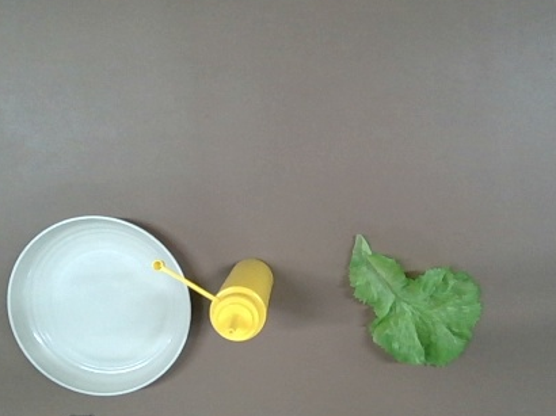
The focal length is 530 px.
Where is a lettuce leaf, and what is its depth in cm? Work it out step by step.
Pixel: (427, 313)
Edges: (352, 288), (472, 331)
Size in the image = sqrt((472 - 352)^2 + (331 - 288)^2) = 127 px
Physical size ≈ 14.0 cm
Distance = focal length * physical size / size in the image = 530 * 14.0 / 127 = 58.4 cm
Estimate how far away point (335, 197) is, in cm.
56.4
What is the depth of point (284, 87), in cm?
54.8
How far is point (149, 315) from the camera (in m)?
0.579
